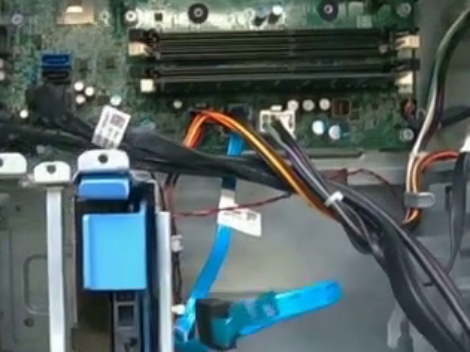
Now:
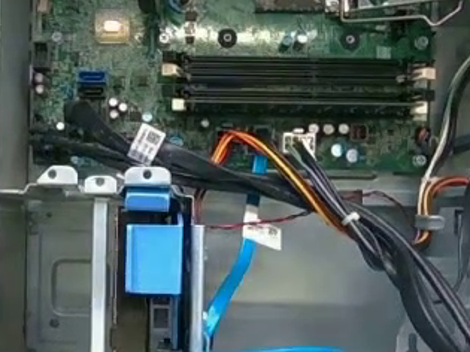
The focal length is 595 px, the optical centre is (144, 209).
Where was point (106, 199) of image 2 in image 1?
[59, 188]
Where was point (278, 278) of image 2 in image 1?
[261, 265]
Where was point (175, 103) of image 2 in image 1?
[144, 84]
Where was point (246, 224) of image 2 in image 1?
[222, 210]
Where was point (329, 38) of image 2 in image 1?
[305, 8]
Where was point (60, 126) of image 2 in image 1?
[24, 113]
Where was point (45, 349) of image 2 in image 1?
[21, 350]
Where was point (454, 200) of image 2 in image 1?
[444, 175]
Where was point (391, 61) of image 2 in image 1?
[373, 31]
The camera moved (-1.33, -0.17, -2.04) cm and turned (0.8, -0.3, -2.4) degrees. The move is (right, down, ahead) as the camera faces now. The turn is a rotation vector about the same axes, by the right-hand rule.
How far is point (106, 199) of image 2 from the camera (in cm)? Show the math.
In image 1: (59, 188)
Lens distortion: small
With the camera's turn undone = (59, 188) rotated by (-0.8, 0.3, 2.4) degrees = (63, 193)
Shift in x = 63 − 106 = -43 px
Pixels from centre = 63 − 144 = -81 px
Depth = (focal length × move right − pixels from centre × move ahead) / shift = (595 × (-1.33) − (-81) × (-2.04)) / (-43) = (-791.35 − 165.24) / (-43) = -956.59 / (-43) = 22.2 cm
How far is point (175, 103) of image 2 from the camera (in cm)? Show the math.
In image 1: (144, 84)
Lens distortion: small
With the camera's turn undone = (144, 84) rotated by (-0.8, 0.3, 2.4) degrees = (152, 93)
Shift in x = 152 − 175 = -23 px
Pixels from centre = 152 − 144 = 8 px
Depth = (focal length × move right − pixels from centre × move ahead) / shift = (595 × (-1.33) − 8 × (-2.04)) / (-23) = (-791.35 − (-16.32)) / (-23) = -775.03 / (-23) = 33.7 cm
